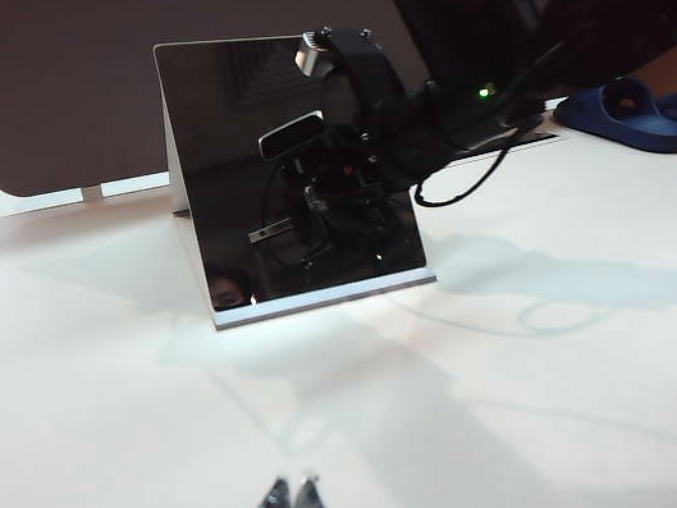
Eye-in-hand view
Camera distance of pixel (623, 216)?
0.617 meters.

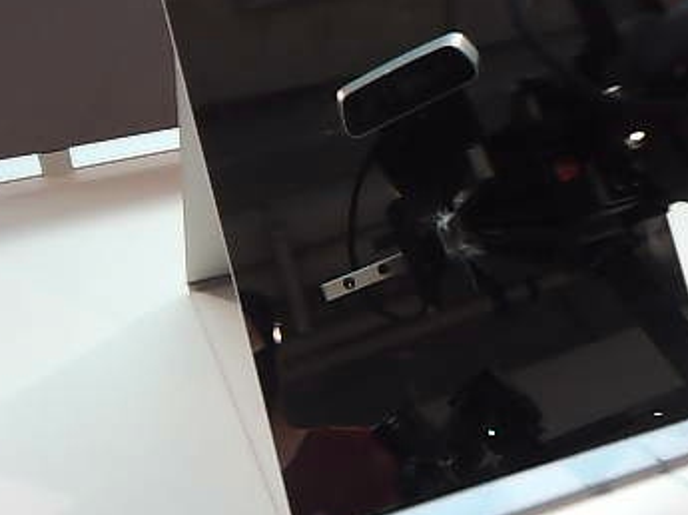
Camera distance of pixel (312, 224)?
0.369 meters.

